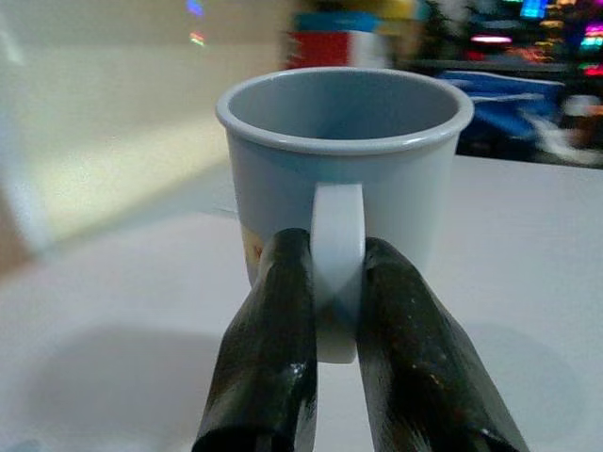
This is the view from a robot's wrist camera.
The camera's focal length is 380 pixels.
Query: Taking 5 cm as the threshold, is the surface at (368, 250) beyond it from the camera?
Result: Yes.
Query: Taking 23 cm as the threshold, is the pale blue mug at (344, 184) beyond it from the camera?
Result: No.
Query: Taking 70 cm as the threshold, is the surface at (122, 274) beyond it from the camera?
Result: No.
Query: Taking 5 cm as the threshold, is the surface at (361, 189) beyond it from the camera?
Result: Yes.
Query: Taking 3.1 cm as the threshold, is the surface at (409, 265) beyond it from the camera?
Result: Yes.
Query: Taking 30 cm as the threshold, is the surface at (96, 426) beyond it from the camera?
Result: No.
